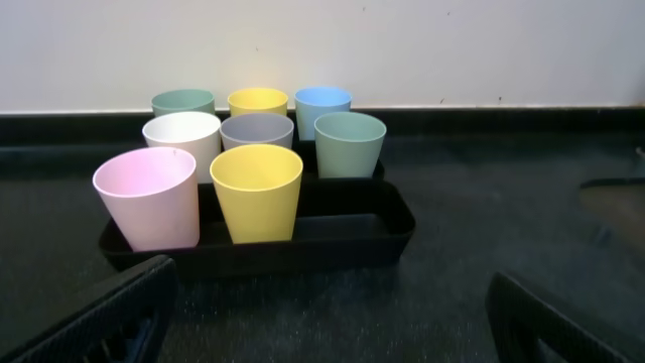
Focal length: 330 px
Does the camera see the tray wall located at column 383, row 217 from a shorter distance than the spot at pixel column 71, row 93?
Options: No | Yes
Yes
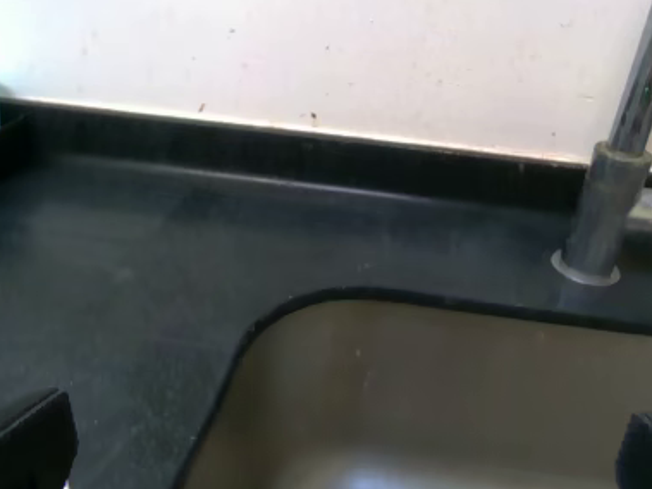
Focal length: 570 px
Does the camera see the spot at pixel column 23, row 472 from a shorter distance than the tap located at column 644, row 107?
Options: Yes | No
Yes
